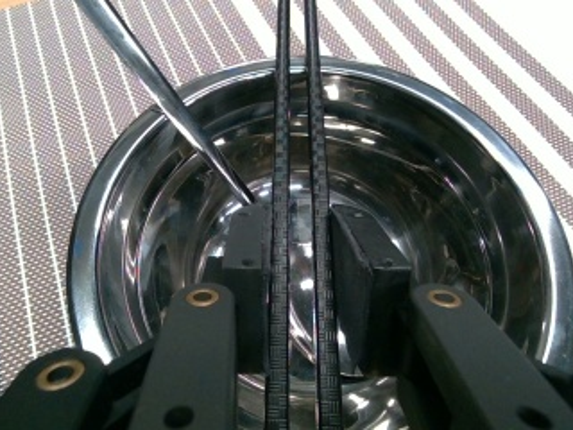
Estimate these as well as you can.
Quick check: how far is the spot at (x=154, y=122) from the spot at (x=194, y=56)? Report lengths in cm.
10.4 centimeters
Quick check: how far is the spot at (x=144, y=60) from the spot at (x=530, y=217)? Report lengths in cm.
12.6 centimeters
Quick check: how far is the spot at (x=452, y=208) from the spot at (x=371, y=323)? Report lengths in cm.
7.9 centimeters
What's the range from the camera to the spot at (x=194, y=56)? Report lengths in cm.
21.1 centimeters
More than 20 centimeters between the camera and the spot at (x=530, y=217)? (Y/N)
N
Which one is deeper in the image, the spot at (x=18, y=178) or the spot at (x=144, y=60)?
The spot at (x=18, y=178)
